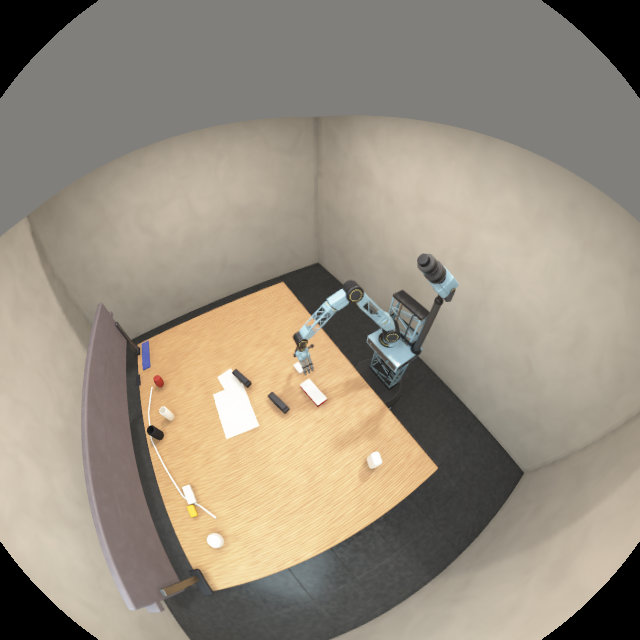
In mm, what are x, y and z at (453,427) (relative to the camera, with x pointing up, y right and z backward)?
(-1220, 1515, -2170)

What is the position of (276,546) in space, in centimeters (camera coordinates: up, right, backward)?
(-140.6, -27.0, -95.3)

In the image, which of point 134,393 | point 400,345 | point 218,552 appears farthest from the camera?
point 134,393

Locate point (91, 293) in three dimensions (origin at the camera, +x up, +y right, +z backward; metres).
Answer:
(0.376, -3.240, -2.184)

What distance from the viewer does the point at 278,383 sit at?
179.5 centimetres

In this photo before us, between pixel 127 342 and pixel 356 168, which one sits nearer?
pixel 127 342

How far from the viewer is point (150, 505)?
4.811ft

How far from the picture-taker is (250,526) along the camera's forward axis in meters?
1.037

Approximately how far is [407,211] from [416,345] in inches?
54.72

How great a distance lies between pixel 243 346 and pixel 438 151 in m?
2.466

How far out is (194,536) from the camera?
3.017 feet

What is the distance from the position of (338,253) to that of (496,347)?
2637 mm

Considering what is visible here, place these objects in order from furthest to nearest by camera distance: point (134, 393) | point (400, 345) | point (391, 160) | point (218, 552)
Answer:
point (134, 393) → point (391, 160) → point (400, 345) → point (218, 552)

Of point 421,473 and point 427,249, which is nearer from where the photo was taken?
point 421,473

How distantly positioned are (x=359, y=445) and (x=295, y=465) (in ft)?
1.508

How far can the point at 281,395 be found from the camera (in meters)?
1.724

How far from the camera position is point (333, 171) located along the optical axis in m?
2.779

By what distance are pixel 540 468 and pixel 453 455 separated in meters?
1.153

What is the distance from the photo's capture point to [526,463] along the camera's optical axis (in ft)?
5.157

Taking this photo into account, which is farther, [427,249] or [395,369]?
[427,249]

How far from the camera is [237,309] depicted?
2.371 meters

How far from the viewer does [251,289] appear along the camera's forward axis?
3796mm

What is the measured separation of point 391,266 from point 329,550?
3.111 m
